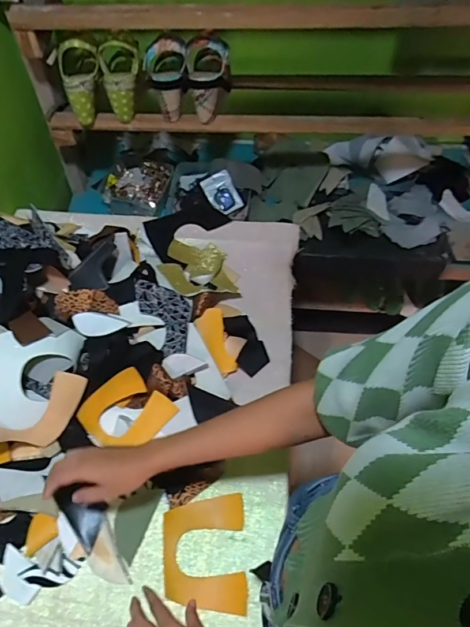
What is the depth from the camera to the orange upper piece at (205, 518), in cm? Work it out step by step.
Edges: (220, 495), (220, 613)
Physical size parallel to the image plane ≈ 17.1 cm
Size in pixels = 613 - 495 = 118 px
Focal length ≈ 420 px
Depth = focal length × physical size / size in pixels = 420 × 17.1 / 118 = 60.9 cm
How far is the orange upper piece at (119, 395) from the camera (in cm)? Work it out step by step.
Edges: (101, 446), (157, 391)
Physical size parallel to the image plane ≈ 12.7 cm
Size in pixels = √((157 - 101)² + (446 - 391)²) = 78 px
Depth = focal length × physical size / size in pixels = 420 × 12.7 / 78 = 68.4 cm
